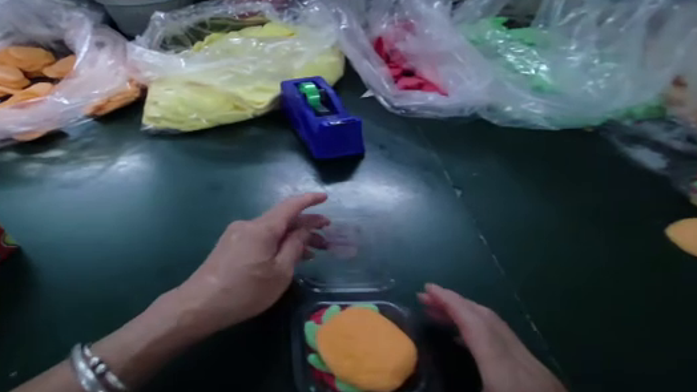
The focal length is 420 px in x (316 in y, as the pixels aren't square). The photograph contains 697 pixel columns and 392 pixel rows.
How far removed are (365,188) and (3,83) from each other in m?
0.646

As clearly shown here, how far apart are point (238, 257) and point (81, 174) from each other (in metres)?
0.409

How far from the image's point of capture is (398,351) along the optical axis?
0.320 meters

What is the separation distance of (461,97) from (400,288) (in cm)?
32.5

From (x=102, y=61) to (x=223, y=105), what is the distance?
0.700 feet

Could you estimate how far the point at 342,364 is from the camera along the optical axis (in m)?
0.300

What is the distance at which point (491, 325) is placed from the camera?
30.9cm

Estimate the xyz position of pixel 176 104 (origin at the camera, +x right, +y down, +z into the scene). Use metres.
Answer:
(-0.229, -0.160, 0.523)

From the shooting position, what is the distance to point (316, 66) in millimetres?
603

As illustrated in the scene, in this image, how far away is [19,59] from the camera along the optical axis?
60.8cm

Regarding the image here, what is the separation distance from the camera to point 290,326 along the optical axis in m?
0.332

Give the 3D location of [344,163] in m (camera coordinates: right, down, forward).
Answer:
(-0.006, -0.053, 0.527)

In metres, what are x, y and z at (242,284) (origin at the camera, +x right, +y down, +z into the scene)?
(-0.069, 0.075, 0.281)

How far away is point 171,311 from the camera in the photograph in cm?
26.3

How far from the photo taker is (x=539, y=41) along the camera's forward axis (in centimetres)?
55.1

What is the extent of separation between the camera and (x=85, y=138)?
1.790 ft
